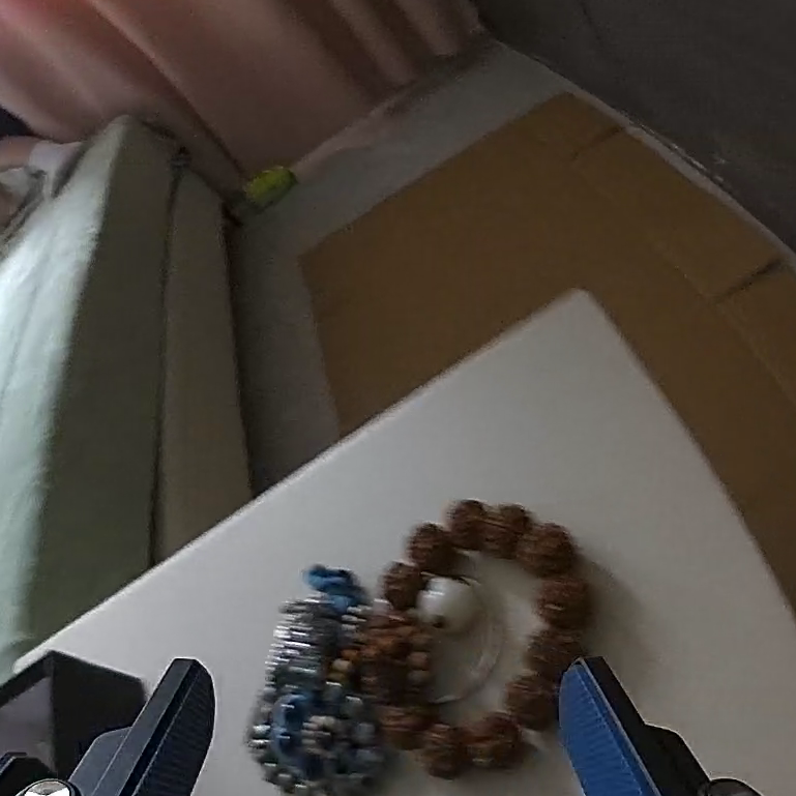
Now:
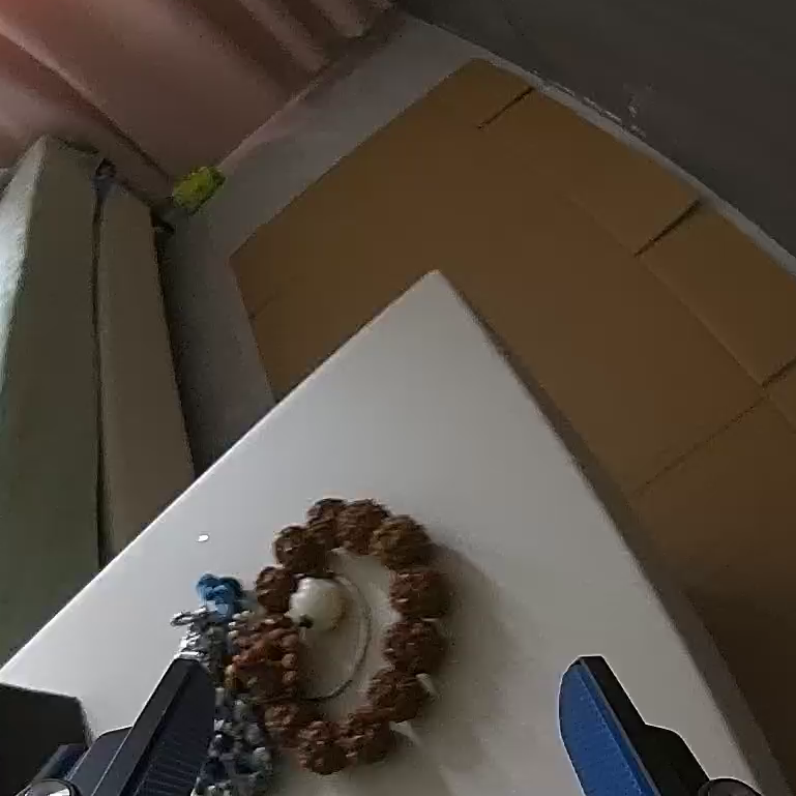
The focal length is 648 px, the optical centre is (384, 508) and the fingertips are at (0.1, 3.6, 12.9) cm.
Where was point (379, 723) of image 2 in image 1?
[513, 730]
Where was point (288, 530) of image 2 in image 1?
[424, 527]
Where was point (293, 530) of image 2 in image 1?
[429, 528]
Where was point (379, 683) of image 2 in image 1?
[521, 689]
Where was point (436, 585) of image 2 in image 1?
[585, 595]
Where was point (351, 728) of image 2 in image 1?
[486, 733]
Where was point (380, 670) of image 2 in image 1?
[520, 676]
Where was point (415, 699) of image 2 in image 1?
[553, 708]
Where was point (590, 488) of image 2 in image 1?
[740, 517]
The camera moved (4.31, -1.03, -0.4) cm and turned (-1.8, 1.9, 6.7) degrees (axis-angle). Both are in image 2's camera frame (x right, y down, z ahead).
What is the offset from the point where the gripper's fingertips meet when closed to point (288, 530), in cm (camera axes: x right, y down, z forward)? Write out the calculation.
In image 1: (424, 527)
Lens distortion: small
With the camera's turn undone = (424, 527) rotated by (1.8, -1.9, -6.7) degrees = (403, 503)
Disparity in x = 403 - 288 = 115 px
Pixels from centre = 403 - 384 = 19 px
Depth = (focal length · move right - pixels from centre · move ahead) / disparity = (648 · 4.31 - 19 · (-0.4)) / 115 = (2792.88 - (-7.6)) / 115 = 2800.48 / 115 = 24.4 cm
Right of the camera = (x - centre x) · depth / focal length = (288 - 384) · 24.4 / 648 = -3.6 cm
Down from the camera = (y - centre y) · depth / focal length = (530 - 508) · 24.4 / 648 = 0.8 cm
From the fingertips = (right, down, depth) - fingertips = (-3.6, 0.8, 24.4) - (0.1, 3.6, 12.9) = (-3.7, -2.8, 11.5) cm
If I closed now, would that point be between the fingertips? no
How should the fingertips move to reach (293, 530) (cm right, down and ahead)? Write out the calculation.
In image 1: (429, 528)
Lens distortion: small
With the camera's turn undone = (429, 528) rotated by (1.8, -1.9, -6.7) degrees = (408, 504)
Disparity in x = 408 - 293 = 115 px
Pixels from centre = 408 - 384 = 24 px
Depth = (focal length · move right - pixels from centre · move ahead) / disparity = (648 · 4.31 - 24 · (-0.4)) / 115 = (2792.88 - (-9.6)) / 115 = 2802.48 / 115 = 24.4 cm
Right of the camera = (x - centre x) · depth / focal length = (293 - 384) · 24.4 / 648 = -3.4 cm
Down from the camera = (y - centre y) · depth / focal length = (530 - 508) · 24.4 / 648 = 0.8 cm
From the fingertips = (right, down, depth) - fingertips = (-3.4, 0.8, 24.4) - (0.1, 3.6, 12.9) = (-3.5, -2.8, 11.5) cm
If I closed now, would that point be between the fingertips? no
